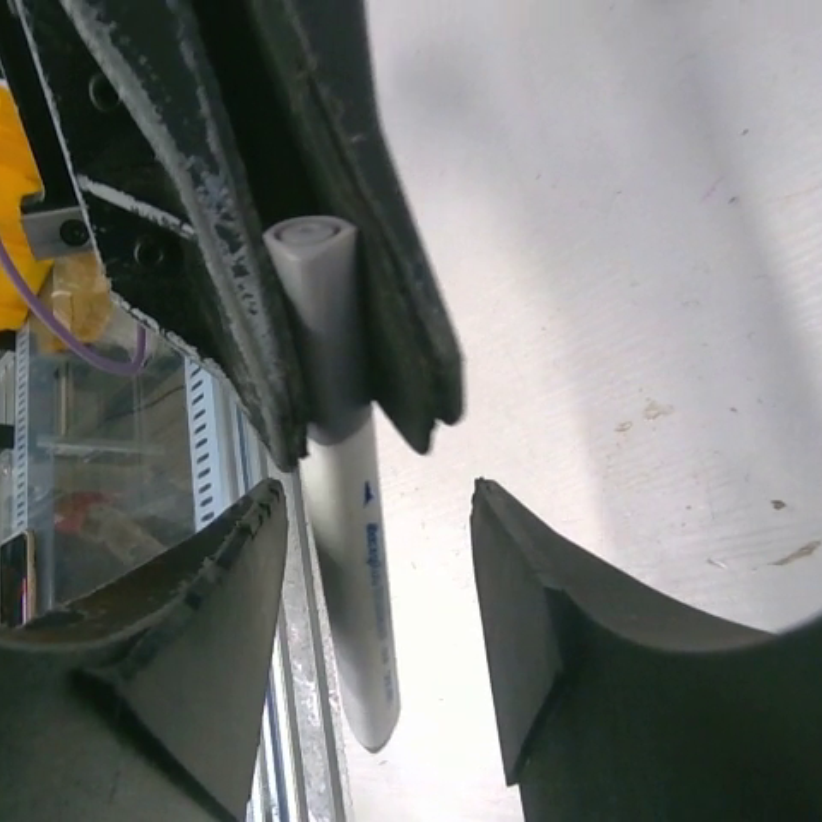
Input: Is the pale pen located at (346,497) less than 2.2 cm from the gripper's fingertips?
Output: No
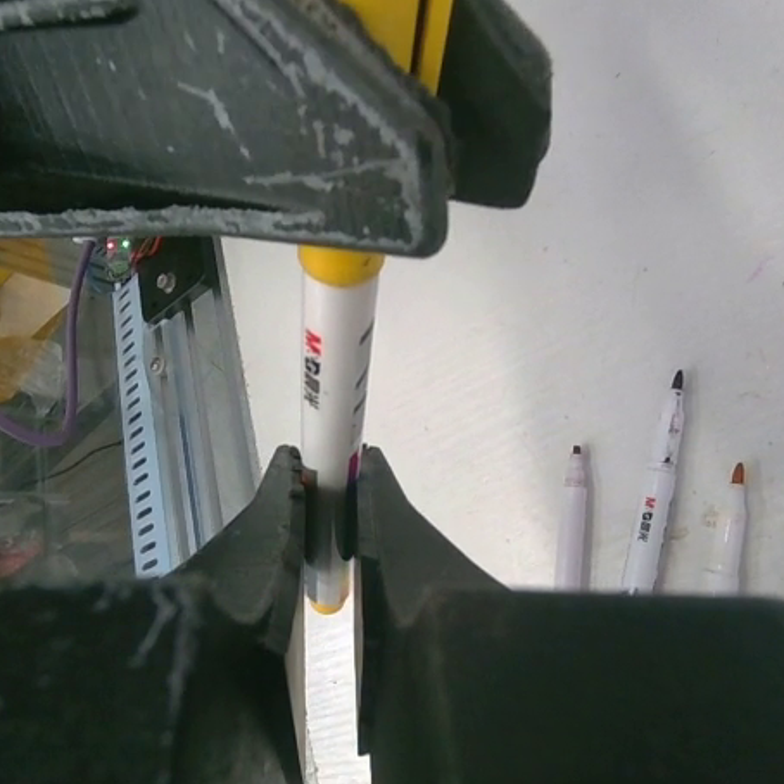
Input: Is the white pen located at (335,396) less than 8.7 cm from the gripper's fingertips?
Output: Yes
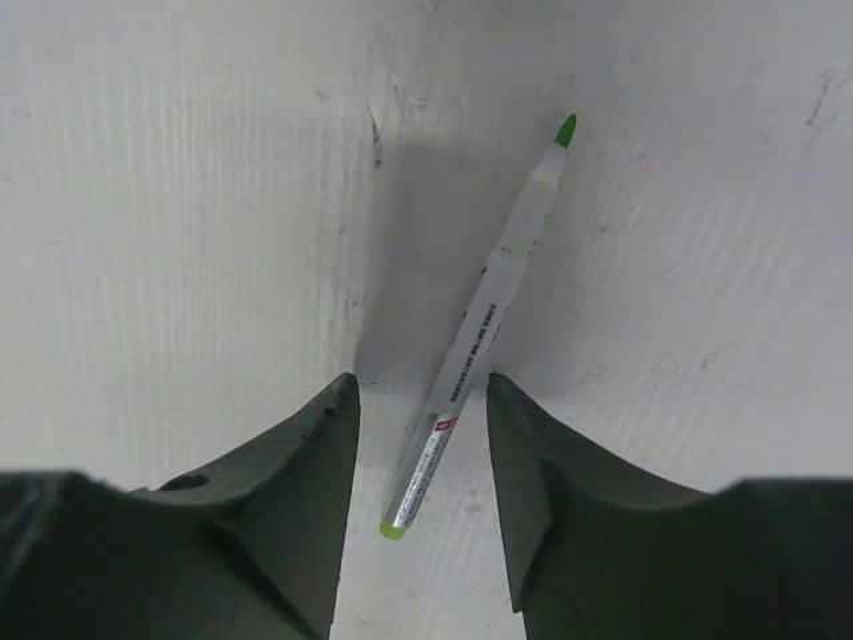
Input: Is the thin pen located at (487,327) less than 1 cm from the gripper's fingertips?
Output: No
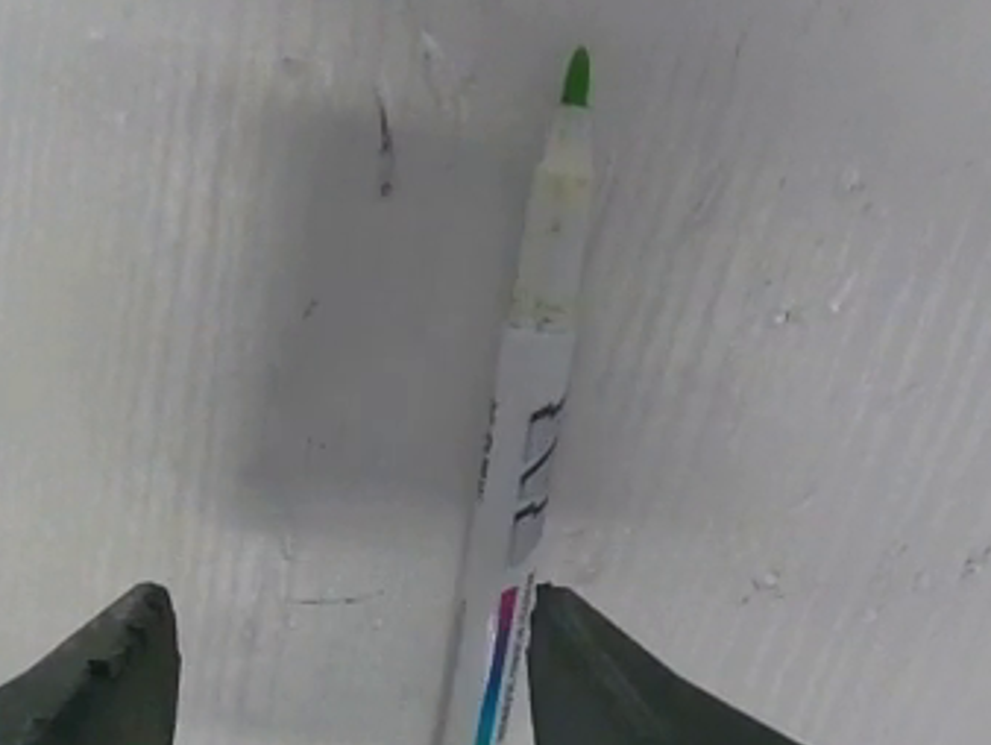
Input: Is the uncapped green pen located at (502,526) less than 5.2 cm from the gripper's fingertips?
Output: Yes
